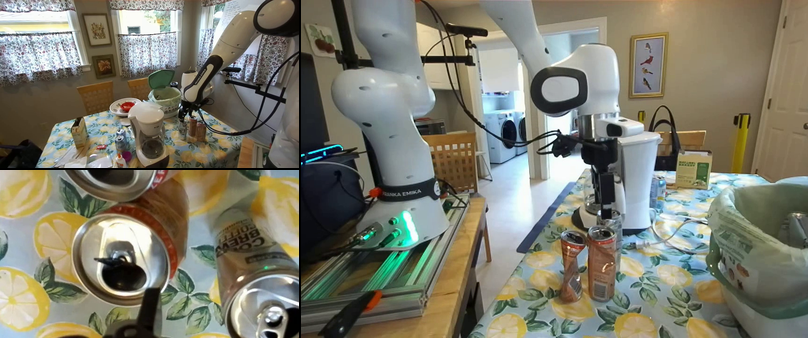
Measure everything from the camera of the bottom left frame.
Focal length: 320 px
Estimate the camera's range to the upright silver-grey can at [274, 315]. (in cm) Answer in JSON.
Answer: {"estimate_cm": 17.1}
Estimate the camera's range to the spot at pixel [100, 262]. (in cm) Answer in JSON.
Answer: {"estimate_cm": 17.1}
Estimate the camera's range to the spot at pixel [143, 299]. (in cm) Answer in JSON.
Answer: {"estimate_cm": 14.0}
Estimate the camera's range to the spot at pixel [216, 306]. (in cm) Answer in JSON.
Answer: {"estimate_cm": 34.6}
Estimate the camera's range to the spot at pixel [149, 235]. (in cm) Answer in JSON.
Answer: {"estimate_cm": 16.2}
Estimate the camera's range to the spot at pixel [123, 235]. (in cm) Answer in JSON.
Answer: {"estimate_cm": 16.6}
